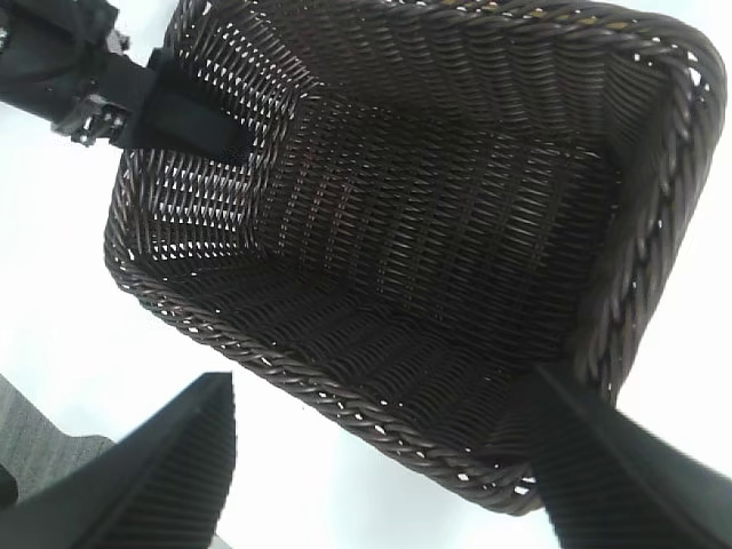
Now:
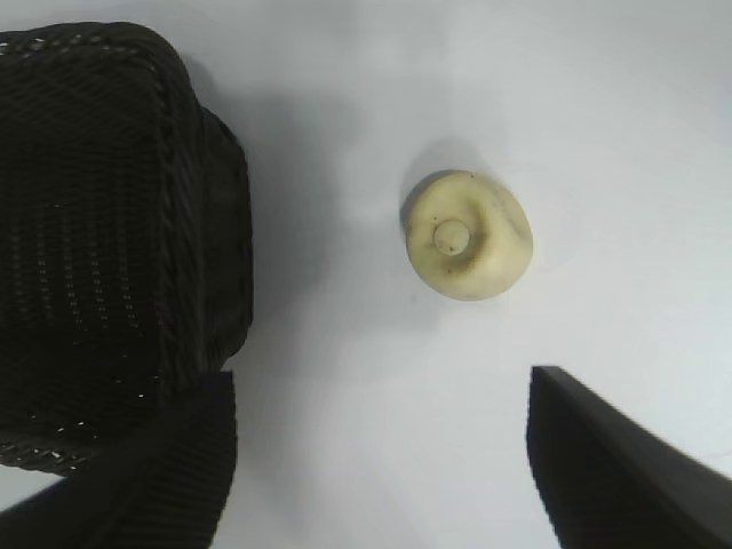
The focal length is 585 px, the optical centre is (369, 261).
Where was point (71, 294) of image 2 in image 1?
[382, 267]
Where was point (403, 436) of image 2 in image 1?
out of view
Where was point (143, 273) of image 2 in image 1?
[467, 274]
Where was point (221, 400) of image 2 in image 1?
on the gripper
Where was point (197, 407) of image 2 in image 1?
on the gripper
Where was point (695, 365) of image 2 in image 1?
out of view
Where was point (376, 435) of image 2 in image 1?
out of view
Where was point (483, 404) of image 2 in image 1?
out of view
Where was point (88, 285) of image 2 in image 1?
[403, 265]
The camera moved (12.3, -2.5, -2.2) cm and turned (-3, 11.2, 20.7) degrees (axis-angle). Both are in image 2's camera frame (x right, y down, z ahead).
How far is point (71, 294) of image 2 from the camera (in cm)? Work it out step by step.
Same point in image 1: (382, 267)
Lens distortion: small
Corrected for the turn = (382, 267) rotated by (3, -11.2, -20.7) degrees = (265, 252)
Parallax in x = 265 - 71 = 194 px
Pixels from centre = 265 - 369 = -104 px
Depth = (focal length * move right - pixels from centre * move ahead) / parallax = (585 * 12.3 - (-104) * (-2.2)) / 194 = (7195.5 - 228.8) / 194 = 6966.7 / 194 = 35.9 cm
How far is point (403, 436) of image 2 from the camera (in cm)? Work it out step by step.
Same point in image 1: out of view, so can't triangulate
Depth by eye ~ 30.8 cm
